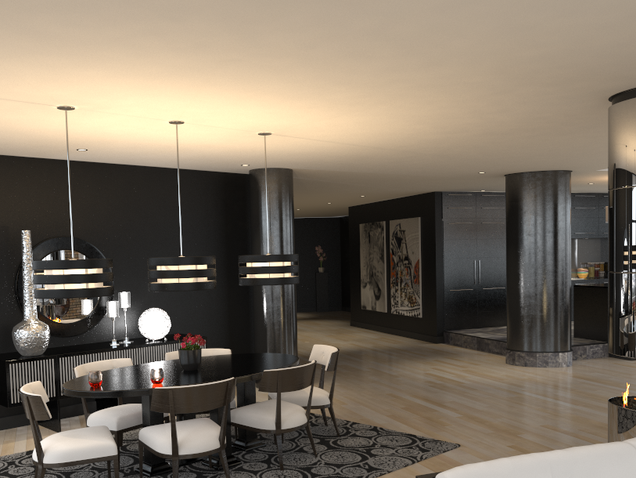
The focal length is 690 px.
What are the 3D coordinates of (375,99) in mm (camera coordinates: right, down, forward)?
(403, -966, 4917)

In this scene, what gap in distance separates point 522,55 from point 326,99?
4.73 ft

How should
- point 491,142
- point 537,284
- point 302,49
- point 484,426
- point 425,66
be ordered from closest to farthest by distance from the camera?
point 302,49
point 425,66
point 484,426
point 491,142
point 537,284

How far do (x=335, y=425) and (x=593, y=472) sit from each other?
11.5 feet

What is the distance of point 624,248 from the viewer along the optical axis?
486cm

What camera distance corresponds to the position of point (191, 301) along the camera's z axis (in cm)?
838

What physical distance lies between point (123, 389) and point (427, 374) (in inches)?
214

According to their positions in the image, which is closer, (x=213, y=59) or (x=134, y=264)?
(x=213, y=59)

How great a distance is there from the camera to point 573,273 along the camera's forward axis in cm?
1445

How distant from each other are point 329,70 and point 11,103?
2206 millimetres

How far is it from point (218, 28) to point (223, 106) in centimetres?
171

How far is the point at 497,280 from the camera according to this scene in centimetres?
1291

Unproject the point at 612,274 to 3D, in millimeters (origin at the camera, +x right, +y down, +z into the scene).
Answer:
(2119, 258, 4984)

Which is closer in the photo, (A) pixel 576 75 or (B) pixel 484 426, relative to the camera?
(A) pixel 576 75

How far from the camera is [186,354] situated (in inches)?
213

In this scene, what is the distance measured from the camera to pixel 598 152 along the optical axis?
7971mm

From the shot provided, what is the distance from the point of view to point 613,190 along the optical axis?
16.4 ft

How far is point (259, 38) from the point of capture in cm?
350

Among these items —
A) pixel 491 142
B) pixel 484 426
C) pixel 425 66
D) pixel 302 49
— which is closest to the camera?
pixel 302 49

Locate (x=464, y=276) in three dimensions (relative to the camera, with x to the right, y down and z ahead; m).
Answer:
(2.67, 0.68, 12.64)

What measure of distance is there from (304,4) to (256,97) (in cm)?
175

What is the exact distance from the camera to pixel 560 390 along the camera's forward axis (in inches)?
316

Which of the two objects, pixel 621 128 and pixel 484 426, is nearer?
pixel 621 128
